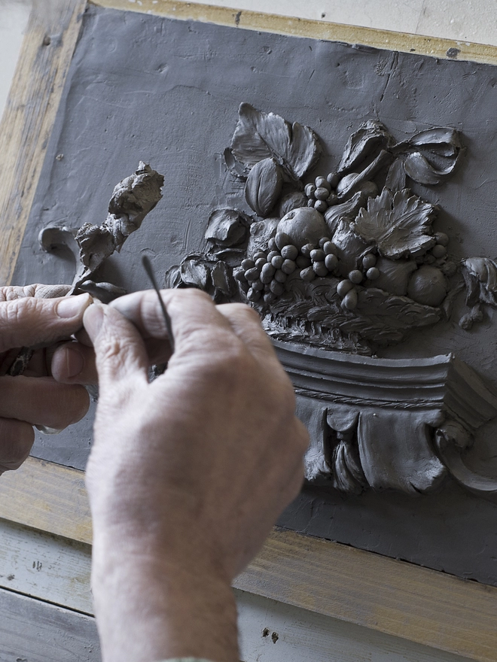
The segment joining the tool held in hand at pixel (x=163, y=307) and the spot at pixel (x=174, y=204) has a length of 32.5 cm.
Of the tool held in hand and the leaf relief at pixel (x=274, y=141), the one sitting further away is the leaf relief.
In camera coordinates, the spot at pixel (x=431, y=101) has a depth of 63.7 cm.
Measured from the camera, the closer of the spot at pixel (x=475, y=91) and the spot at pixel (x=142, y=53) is the spot at pixel (x=475, y=91).
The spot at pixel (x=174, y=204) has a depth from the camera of 70.4 cm.
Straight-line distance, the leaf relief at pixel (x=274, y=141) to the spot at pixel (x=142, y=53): 15.8 cm.
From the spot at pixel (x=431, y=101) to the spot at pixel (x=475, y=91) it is 3.1 cm.
